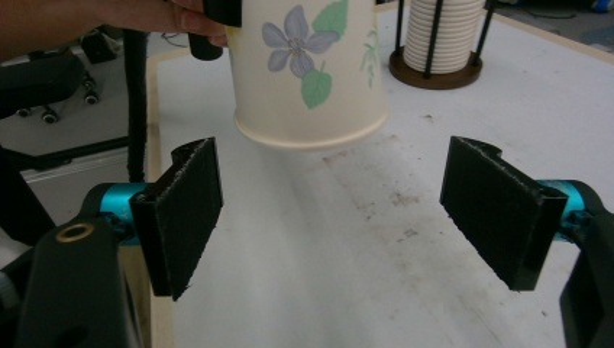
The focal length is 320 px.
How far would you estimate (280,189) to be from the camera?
0.847 ft

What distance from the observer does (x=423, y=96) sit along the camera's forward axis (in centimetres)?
34.3

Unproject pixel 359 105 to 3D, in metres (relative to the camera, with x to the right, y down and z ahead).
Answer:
(0.021, -0.027, 0.125)

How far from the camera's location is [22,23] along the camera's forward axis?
0.801ft

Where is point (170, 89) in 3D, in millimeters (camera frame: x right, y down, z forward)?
(-174, -108, 400)

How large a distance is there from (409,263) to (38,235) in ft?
1.642

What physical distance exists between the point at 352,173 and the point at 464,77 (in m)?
0.189

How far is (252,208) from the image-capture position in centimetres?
24.6

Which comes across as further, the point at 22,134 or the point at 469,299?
the point at 22,134

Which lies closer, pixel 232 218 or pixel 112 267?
pixel 112 267

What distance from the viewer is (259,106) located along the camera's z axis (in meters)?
0.127

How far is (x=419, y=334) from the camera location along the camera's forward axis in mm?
171

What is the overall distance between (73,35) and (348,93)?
0.858ft

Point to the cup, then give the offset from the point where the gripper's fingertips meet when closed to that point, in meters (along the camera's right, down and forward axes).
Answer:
(304, 58), offset (-0.009, -0.048, 0.000)

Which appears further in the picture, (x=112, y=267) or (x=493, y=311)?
(x=493, y=311)

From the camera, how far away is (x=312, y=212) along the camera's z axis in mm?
238

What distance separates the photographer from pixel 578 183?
82mm

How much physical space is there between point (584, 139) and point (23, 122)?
90.04 inches
